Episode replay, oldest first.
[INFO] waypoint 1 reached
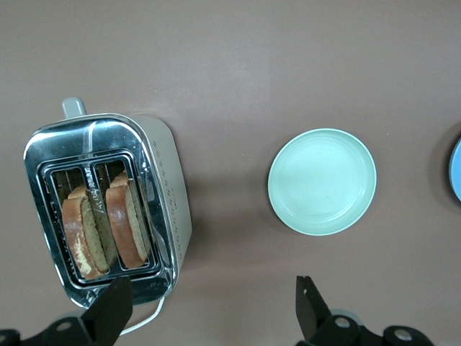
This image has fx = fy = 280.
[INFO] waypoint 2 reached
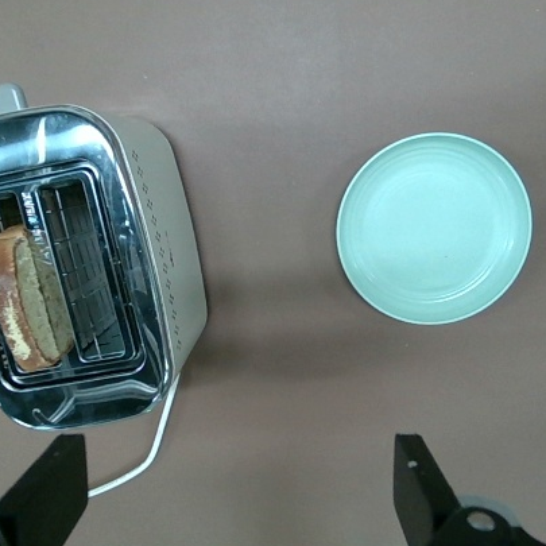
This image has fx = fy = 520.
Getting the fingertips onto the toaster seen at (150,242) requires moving 8 centimeters left, 5 centimeters up and 24 centimeters forward.
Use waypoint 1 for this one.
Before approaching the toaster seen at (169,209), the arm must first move 7 centimeters left and 0 centimeters up.
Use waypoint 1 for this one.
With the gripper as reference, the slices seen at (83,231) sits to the left.
